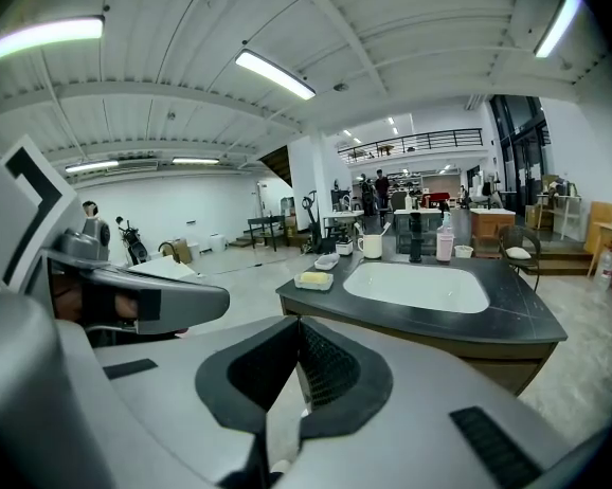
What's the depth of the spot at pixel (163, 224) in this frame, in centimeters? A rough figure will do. 369 cm.
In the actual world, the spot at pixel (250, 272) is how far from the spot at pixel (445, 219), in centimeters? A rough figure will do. 277 cm.
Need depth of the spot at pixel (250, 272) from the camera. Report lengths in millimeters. 2739 mm.
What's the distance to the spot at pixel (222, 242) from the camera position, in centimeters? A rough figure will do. 477 cm.
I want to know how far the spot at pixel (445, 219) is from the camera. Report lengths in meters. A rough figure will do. 0.51 m.
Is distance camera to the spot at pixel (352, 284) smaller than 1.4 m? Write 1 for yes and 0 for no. 1
